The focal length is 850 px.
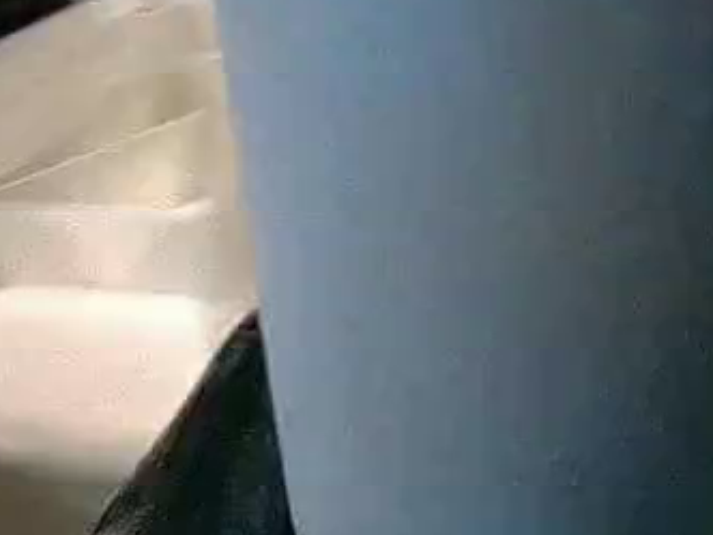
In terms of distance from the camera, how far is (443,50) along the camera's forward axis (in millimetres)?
44

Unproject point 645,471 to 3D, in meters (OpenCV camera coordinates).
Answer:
(0.019, 0.014, 0.055)

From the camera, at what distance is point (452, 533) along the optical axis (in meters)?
0.06

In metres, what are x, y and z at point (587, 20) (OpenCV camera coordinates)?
(0.011, -0.012, 0.040)

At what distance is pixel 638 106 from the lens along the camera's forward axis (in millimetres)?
42

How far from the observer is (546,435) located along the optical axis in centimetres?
5.4

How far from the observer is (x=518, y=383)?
52mm

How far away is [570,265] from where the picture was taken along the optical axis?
47 millimetres

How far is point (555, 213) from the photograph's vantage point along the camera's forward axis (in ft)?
0.15

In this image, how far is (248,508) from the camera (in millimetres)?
69

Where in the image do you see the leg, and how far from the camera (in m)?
[600,194], 0.045 m
